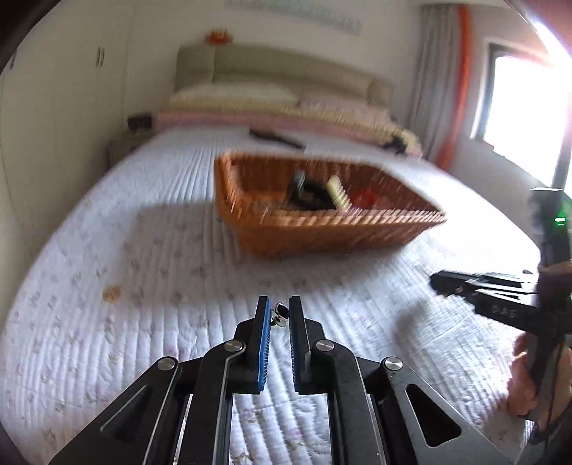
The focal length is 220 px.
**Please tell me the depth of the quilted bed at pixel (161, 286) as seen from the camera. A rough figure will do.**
approx. 17 cm

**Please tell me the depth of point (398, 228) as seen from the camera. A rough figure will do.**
approx. 22 cm

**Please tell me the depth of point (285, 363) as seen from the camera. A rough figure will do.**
approx. 13 cm

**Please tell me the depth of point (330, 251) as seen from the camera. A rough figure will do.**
approx. 24 cm

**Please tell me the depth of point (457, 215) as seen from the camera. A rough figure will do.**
approx. 45 cm

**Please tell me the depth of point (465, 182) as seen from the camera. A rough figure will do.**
approx. 142 cm

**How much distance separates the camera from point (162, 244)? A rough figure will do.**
approx. 21 cm

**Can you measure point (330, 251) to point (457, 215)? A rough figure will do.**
approx. 48 cm

